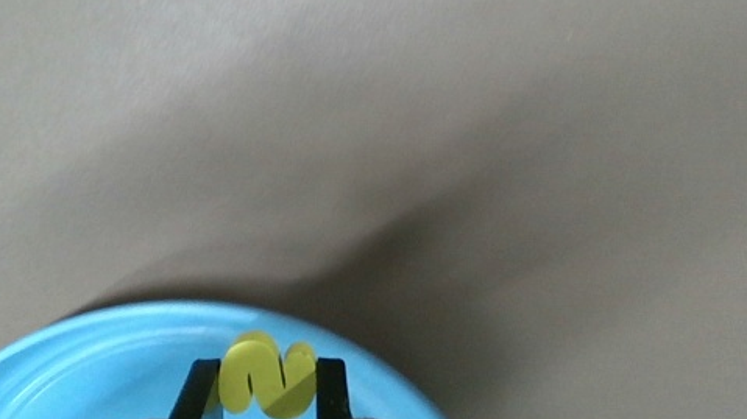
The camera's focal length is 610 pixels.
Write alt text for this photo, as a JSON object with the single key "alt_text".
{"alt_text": "Two dark gripper fingers with a wavy yellow piece between them, over a round blue dish on a shadowed grey-brown surface."}
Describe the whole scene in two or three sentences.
A curvy yellow object sits between two dark gripper fingers at the bottom of the photo, in front of a round, light blue dish that is only partly in view. The rest of the view is a plain grey-brown surface with soft, dark shadows across it.
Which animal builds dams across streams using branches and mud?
The beaver
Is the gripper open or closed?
It looks partly open, with its fingers on either side of an object.
